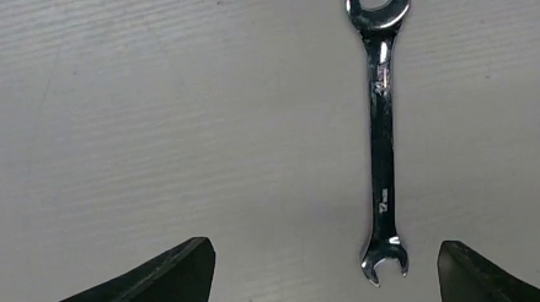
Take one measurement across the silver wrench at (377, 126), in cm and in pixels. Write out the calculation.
Physical size ~ 13.4 cm
Endpoints: (377, 7), (377, 285)
Size in the image = 285 - 7 = 278 px
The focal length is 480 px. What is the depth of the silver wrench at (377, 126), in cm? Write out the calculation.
Depth = focal length * physical size / size in the image = 480 * 13.4 / 278 = 23.1 cm
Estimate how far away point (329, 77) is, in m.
0.220
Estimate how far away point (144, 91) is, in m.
0.212
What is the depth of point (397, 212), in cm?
24.0
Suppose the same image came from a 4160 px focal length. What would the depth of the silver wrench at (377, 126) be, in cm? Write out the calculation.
Depth = focal length * physical size / size in the image = 4160 * 13.4 / 278 = 200.5 cm
